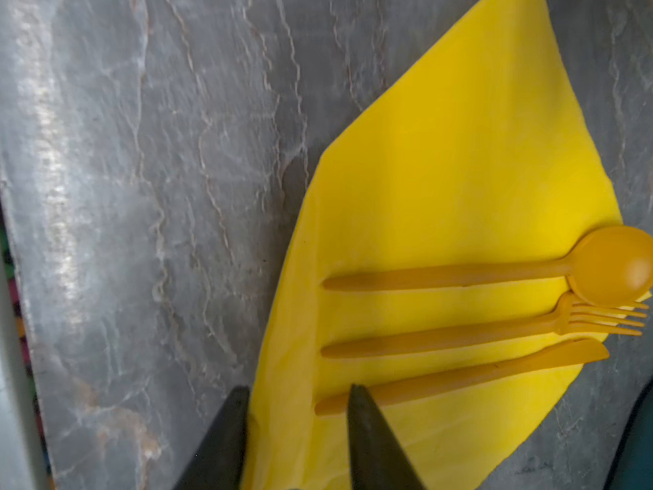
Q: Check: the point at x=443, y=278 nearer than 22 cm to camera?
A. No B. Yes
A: B
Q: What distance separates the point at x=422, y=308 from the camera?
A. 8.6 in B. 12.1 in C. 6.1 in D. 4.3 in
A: C
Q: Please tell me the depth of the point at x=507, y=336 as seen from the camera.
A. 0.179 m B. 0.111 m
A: A
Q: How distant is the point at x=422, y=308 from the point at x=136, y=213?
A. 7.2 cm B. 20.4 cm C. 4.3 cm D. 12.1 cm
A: D
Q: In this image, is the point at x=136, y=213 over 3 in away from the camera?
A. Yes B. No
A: A
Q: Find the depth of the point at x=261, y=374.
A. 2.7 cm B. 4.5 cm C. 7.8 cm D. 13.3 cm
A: D
